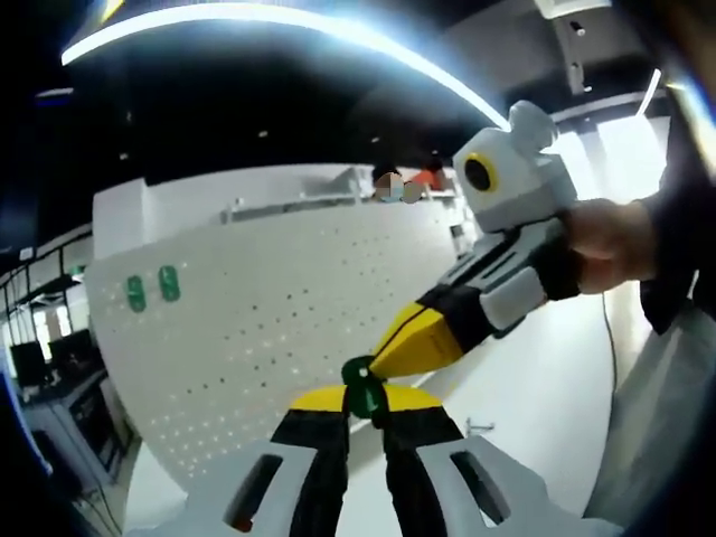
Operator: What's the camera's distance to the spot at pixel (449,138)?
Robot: 3.53 m.
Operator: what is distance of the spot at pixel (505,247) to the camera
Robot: 0.13 m.
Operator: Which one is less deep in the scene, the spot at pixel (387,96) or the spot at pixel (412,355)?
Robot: The spot at pixel (412,355).
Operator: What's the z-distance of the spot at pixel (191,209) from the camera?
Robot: 2.07 m.
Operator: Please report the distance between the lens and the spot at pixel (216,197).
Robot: 2.23 m.
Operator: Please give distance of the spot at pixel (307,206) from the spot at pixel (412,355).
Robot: 2.56 m.
